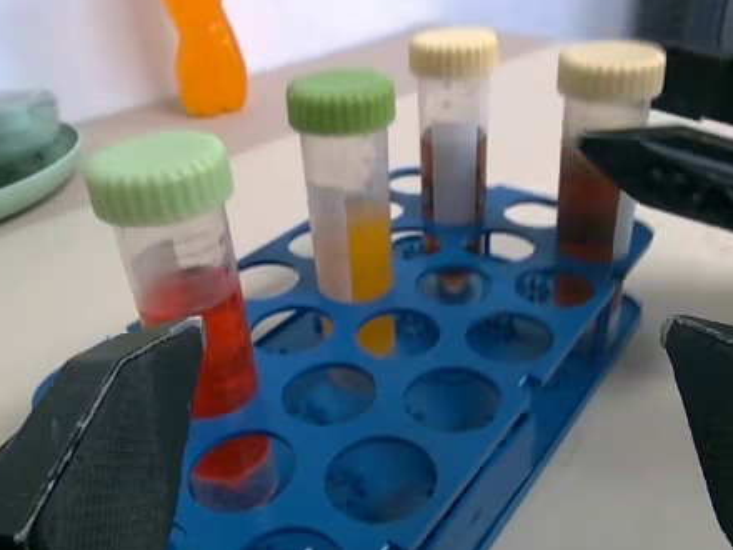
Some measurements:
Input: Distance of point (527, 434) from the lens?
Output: 19.3 cm.
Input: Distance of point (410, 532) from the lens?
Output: 15.5 cm.
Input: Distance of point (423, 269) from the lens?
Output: 26.2 cm.
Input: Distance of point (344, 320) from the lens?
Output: 23.4 cm.
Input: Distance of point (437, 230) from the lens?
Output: 28.6 cm.
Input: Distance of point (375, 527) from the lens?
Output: 15.9 cm.
